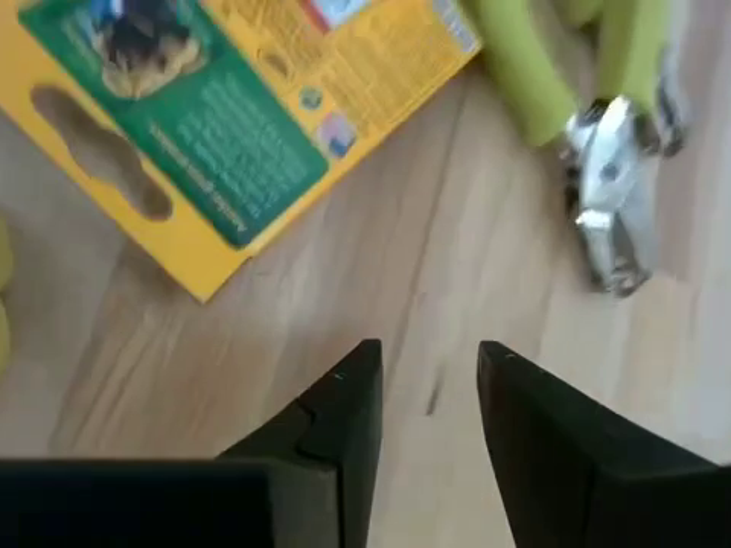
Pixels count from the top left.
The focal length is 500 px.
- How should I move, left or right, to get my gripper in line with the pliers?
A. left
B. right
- B
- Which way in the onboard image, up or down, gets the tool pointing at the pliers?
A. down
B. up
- B
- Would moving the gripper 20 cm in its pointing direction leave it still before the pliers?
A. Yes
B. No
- B
